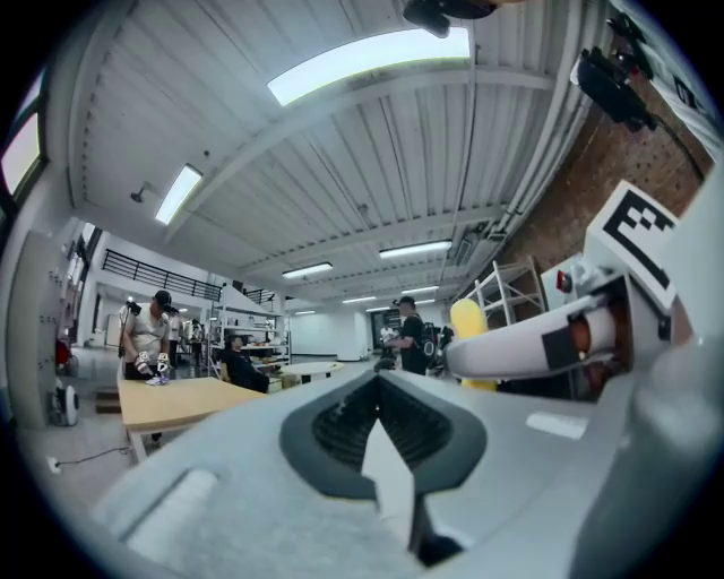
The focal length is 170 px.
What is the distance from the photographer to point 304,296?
4.308m

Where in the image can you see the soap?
[466,322]

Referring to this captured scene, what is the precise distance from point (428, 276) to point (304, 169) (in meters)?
3.616

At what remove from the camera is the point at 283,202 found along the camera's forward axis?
1739 mm

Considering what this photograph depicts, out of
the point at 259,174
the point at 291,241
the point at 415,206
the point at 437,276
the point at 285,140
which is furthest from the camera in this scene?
the point at 437,276

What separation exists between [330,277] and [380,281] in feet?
4.160

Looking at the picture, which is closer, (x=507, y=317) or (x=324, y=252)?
(x=507, y=317)

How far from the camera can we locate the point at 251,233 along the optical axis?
2.174m

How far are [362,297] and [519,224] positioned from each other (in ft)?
11.996

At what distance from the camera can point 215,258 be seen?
2647mm

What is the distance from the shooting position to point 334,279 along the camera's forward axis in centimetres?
424.9

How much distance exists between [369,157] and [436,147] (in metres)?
0.614

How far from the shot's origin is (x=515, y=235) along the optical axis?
78.94 inches

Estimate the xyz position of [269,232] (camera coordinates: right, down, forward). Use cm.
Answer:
(-145.2, -81.7, 223.6)

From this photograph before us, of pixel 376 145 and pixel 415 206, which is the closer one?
pixel 376 145

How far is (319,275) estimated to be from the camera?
13.201 ft

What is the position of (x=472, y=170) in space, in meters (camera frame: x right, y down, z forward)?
(1.095, -1.244, 1.418)

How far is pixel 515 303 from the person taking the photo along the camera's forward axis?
2.019 meters
